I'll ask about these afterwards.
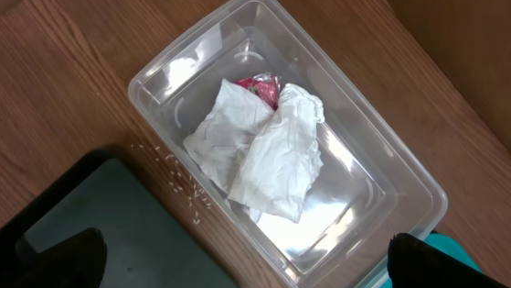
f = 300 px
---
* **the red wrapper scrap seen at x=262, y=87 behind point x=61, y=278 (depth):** 31.3 cm
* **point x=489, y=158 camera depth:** 43.9 cm
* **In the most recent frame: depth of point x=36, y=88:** 38.0 cm
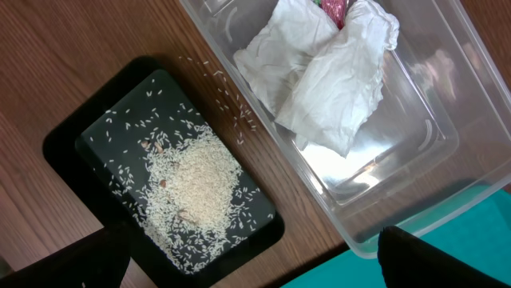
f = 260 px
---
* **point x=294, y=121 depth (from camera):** 27.5 cm
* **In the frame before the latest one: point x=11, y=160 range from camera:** 36.8 cm
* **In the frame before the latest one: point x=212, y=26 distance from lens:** 31.4 cm
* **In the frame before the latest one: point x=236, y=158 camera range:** 35.9 cm
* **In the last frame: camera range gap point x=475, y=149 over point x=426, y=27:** 7.0 cm
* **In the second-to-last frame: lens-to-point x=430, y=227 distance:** 31.0 cm
